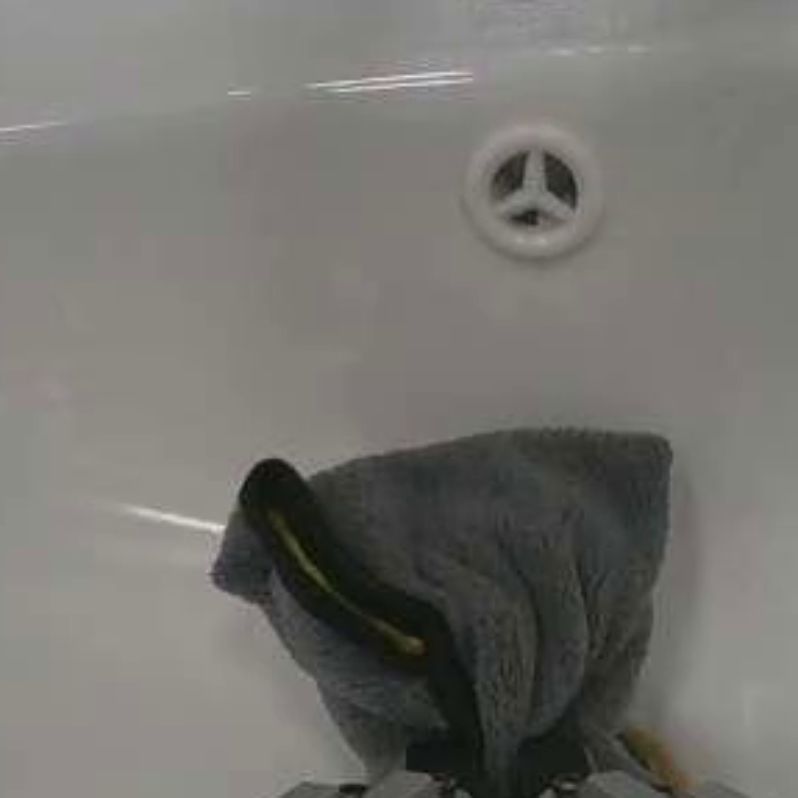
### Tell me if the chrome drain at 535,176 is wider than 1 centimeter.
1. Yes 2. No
1. Yes

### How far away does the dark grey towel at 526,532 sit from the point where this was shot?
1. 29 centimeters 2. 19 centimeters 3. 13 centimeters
2. 19 centimeters

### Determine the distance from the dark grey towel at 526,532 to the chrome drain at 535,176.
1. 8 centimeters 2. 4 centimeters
1. 8 centimeters

